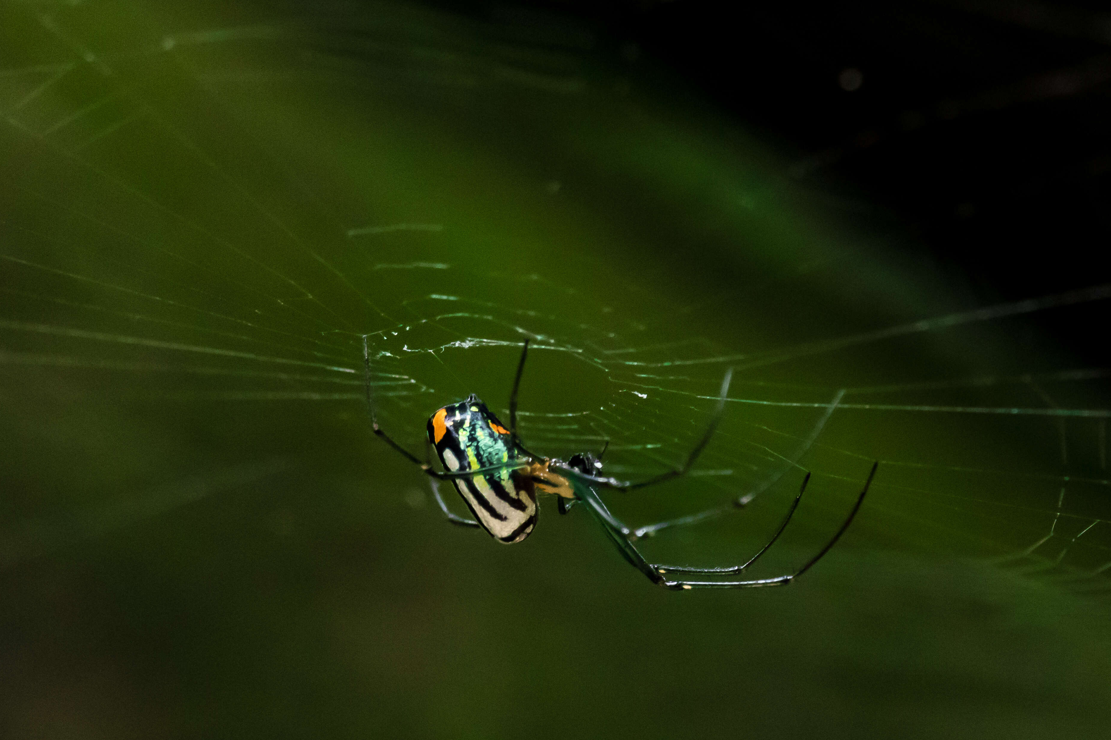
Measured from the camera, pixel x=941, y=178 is 3.4 cm away.
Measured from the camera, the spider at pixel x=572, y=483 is 5.1 cm away.
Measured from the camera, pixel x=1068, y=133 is 3.1 cm away.
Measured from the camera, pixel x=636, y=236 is 4.0 cm away.
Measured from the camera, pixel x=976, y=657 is 6.8 cm away.
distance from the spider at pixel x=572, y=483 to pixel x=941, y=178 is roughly 2.2 cm
